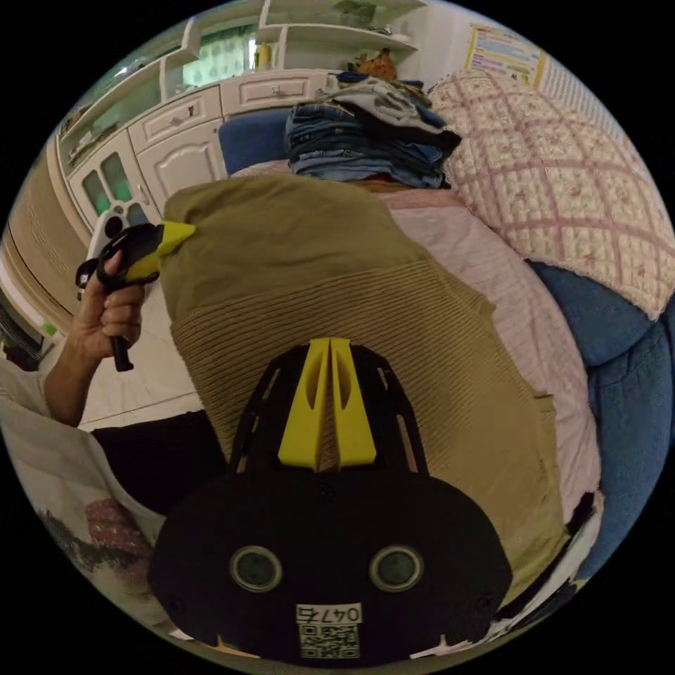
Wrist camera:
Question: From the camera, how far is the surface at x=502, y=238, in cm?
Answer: Approximately 57.1 cm

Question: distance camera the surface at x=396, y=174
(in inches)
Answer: Approximately 24.9 in

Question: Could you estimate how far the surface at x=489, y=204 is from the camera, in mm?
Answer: Approximately 549 mm

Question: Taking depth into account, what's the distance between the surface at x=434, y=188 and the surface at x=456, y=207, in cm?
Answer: Approximately 13.3 cm

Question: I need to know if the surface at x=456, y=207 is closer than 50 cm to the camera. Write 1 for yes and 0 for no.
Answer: 0

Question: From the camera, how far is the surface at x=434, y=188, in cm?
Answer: Approximately 67.7 cm

